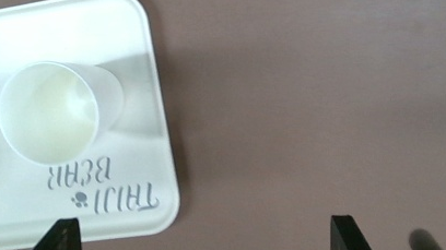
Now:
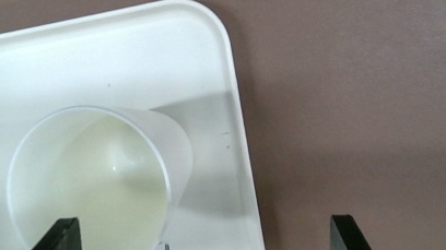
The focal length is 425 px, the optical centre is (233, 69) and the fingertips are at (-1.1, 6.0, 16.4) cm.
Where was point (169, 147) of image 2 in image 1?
[104, 89]
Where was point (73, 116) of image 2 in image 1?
[39, 69]
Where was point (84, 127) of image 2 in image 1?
[47, 76]
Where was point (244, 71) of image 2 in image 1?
[158, 39]
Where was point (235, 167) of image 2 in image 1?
[153, 105]
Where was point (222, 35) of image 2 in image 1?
[142, 15]
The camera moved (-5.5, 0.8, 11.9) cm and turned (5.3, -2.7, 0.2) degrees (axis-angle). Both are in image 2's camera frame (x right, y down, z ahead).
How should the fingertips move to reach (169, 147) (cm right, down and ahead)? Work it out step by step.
Match in image 1: (104, 89)
Lens distortion: small
With the camera's turn undone = (104, 89) rotated by (-5.3, 2.7, -0.2) degrees = (125, 129)
Parallax in x = 125 - 169 = -44 px
Pixels from centre = 125 - 233 = -108 px
Depth = (focal length * move right - pixels from centre * move ahead) / parallax = (425 * (-5.5) - (-108) * 11.9) / (-44) = (-2337.5 - (-1285.2)) / (-44) = -1052.3 / (-44) = 23.9 cm
Right of the camera = (x - centre x) * depth / focal length = (169 - 233) * 23.9 / 425 = -3.6 cm
Down from the camera = (y - centre y) * depth / focal length = (147 - 69) * 23.9 / 425 = 4.4 cm
From the fingertips = (right, down, depth) - fingertips = (-3.6, 4.4, 23.9) - (-1.1, 6.0, 16.4) = (-2.5, -1.6, 7.5) cm
Between the fingers? no
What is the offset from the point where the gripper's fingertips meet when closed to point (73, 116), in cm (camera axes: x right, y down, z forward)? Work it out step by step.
Match in image 1: (39, 69)
Lens distortion: small, but the point shifts too little to triangulate reliably
Estimated depth ~ 21.4 cm
Right of the camera = (x - centre x) * depth / focal length = (73 - 233) * 21.4 / 425 = -8.1 cm
Down from the camera = (y - centre y) * depth / focal length = (116 - 69) * 21.4 / 425 = 2.4 cm
From the fingertips = (right, down, depth) - fingertips = (-8.1, 2.4, 21.4) - (-1.1, 6.0, 16.4) = (-7.0, -3.6, 5.0) cm
Between the fingers? no
